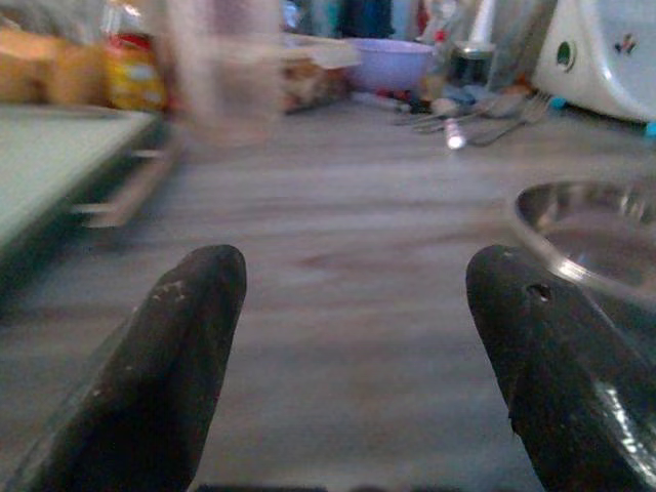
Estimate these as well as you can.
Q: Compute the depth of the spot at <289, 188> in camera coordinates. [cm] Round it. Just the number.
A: 30
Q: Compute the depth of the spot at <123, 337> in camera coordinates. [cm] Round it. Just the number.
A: 6
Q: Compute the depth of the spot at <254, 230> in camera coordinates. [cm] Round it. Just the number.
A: 25
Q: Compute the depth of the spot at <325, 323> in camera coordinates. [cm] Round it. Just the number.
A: 18
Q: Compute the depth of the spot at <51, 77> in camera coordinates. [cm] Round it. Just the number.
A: 38
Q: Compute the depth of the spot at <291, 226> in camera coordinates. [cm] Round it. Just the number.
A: 25
